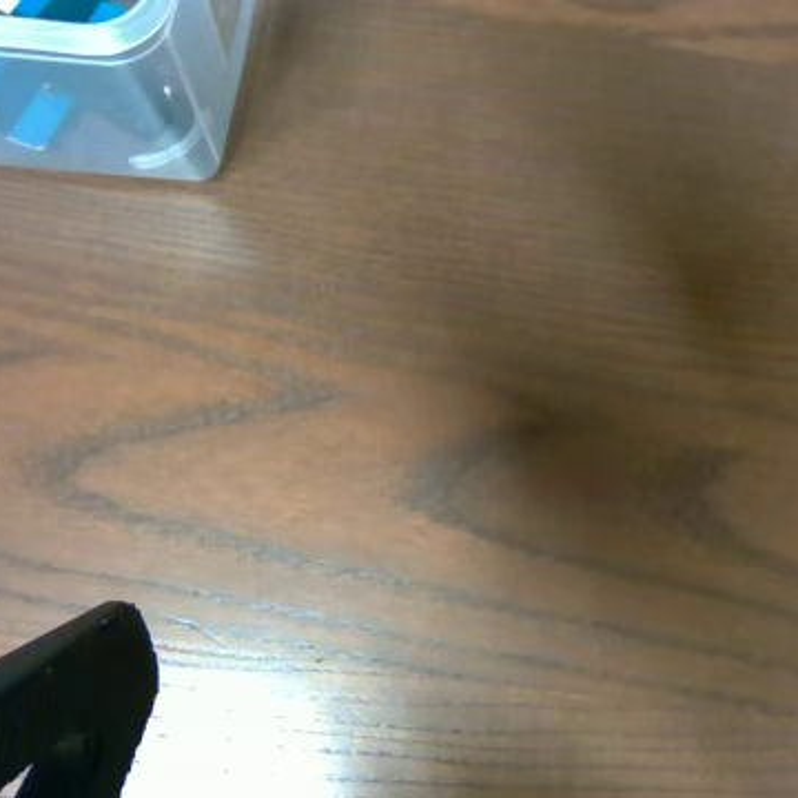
Give me the in-plane correction for aiming the gripper at the box located at (x=23, y=87). left: 14.4 cm and up: 6.6 cm
How far in the gripper's pointing direction does the box located at (x=23, y=87) lie beyond the fingertips? roughly 17.1 cm
